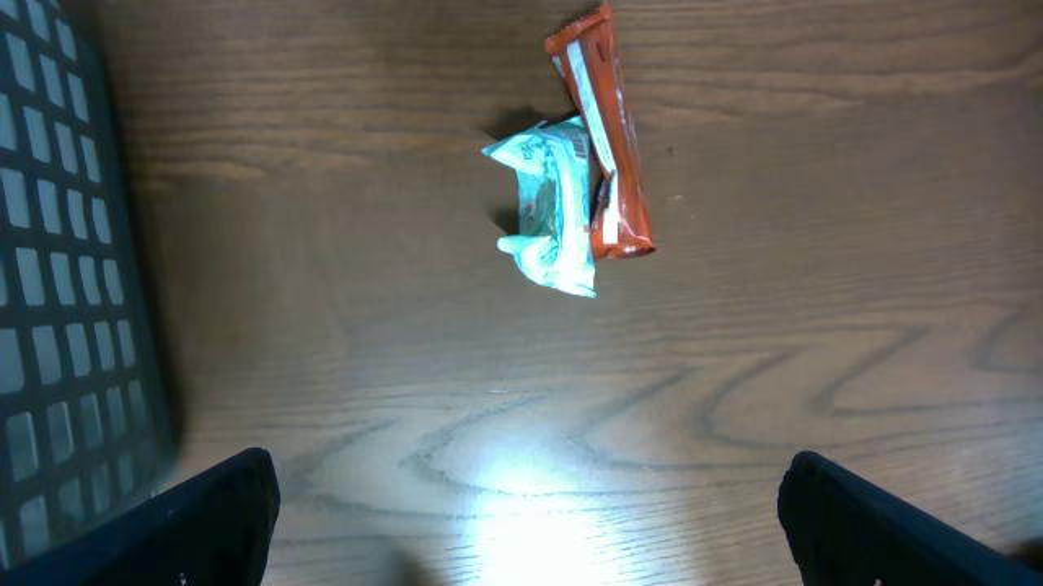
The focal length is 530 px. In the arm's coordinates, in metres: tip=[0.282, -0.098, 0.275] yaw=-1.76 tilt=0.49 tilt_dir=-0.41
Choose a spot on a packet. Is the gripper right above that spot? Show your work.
Packet: pixel (545, 152)
Spot straight below the gripper: (476, 351)
Error right in the picture ~ 0.040 m
Error up in the picture ~ 0.130 m
Picture right, in the arm's axes = (cos(yaw), sin(yaw)) = (cos(-1.76), sin(-1.76)) = (-0.188, -0.982)
Picture up, in the arm's axes = (-sin(yaw), cos(yaw)) = (0.982, -0.188)
Move = error right * picture right + error up * picture up = 0.040 * (-0.188, -0.982) + 0.130 * (0.982, -0.188) = (0.120, -0.064) m
New position = tip + move = (0.282, -0.098) + (0.120, -0.064) = (0.402, -0.162) m
Length of the move = sqrt(0.120**2 + (-0.064)**2) = 0.136 m
Lined up (within 0.02 m)? 0.136 >= 0.02, so no
